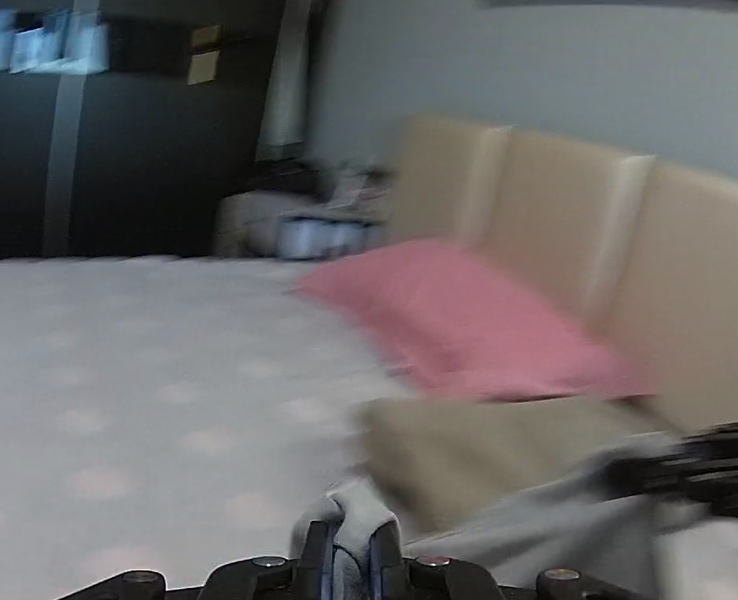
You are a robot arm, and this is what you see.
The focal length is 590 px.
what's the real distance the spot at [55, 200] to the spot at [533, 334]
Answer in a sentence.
The segment joining the spot at [55, 200] and the spot at [533, 334] has a length of 6.1 ft.
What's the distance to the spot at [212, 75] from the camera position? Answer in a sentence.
In camera coordinates, the spot at [212, 75] has a depth of 7.3 ft.
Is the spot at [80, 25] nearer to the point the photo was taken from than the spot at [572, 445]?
nope
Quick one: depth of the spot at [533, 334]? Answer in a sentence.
Looking through the camera, the spot at [533, 334] is about 3.6 ft away.
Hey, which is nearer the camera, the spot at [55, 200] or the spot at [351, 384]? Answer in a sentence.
Between the spot at [351, 384] and the spot at [55, 200], the nearer to the camera turns out to be the spot at [351, 384].
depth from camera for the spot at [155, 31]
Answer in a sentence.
Along the camera's viewing axis, the spot at [155, 31] is 6.7 ft out.
